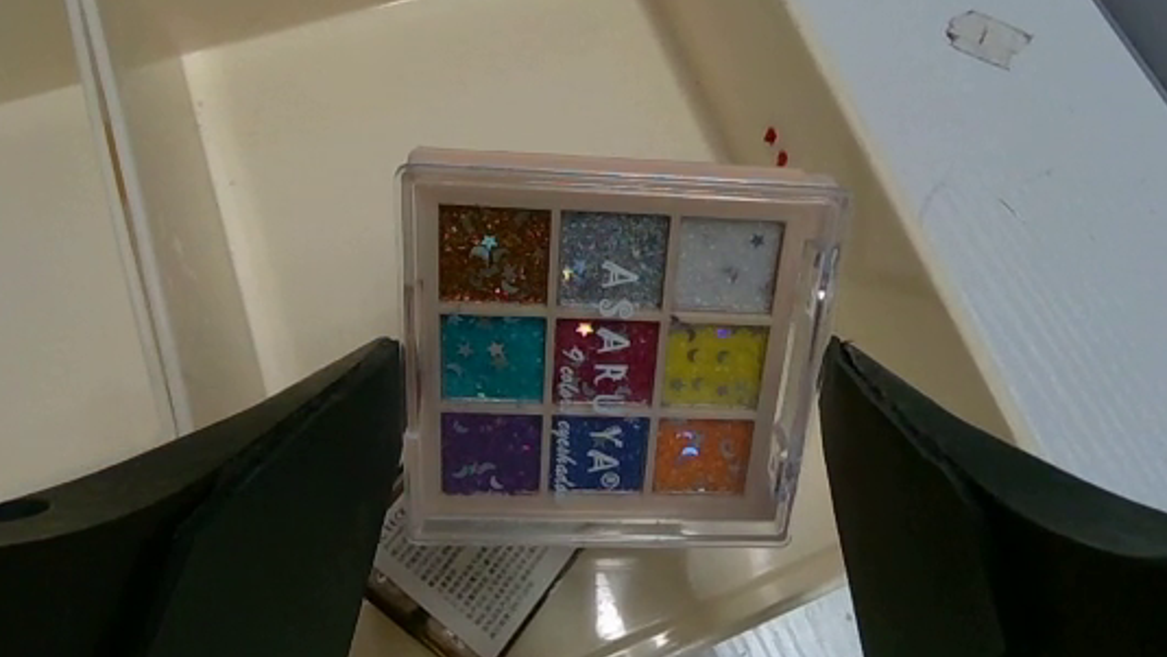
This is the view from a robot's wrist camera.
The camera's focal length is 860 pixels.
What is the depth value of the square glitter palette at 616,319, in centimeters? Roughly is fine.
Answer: 14
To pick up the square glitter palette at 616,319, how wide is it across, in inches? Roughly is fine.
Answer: 3
